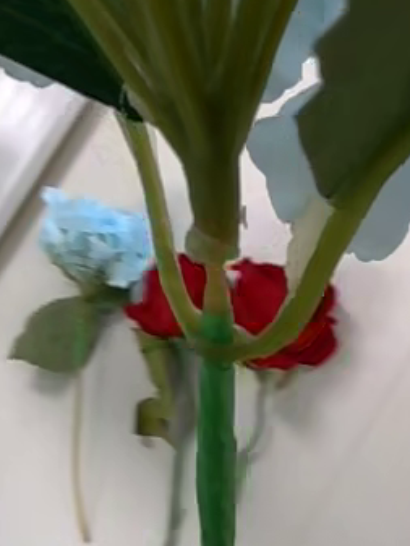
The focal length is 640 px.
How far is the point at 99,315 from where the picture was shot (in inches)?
24.32

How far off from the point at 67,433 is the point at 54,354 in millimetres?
79

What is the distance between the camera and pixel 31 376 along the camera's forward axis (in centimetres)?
64.8

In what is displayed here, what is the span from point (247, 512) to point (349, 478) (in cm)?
8.2

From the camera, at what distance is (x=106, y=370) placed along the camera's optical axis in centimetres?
58.7

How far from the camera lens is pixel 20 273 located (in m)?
0.731

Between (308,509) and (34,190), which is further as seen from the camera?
(34,190)

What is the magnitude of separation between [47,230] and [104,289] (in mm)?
81

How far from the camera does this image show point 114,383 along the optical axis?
0.574m

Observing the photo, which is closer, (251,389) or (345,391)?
(345,391)

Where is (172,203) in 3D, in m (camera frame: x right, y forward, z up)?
(-0.031, 0.618, 0.066)

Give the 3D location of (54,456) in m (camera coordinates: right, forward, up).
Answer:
(-0.141, 0.585, -0.172)

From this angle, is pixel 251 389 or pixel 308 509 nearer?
pixel 308 509

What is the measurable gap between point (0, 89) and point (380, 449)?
0.731m

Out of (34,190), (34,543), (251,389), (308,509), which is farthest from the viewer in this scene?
(34,190)

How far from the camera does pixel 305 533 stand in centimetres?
41.4

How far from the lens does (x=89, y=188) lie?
708 mm

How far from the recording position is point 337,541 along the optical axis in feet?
1.312

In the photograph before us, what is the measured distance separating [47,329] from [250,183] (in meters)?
0.248

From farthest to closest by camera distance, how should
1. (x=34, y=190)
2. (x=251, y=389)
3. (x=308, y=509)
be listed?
1. (x=34, y=190)
2. (x=251, y=389)
3. (x=308, y=509)

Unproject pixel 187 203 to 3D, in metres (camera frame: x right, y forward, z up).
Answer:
(-0.017, 0.606, 0.064)

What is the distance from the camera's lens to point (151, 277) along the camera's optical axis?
51.8 cm

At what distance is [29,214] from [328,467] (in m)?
0.488
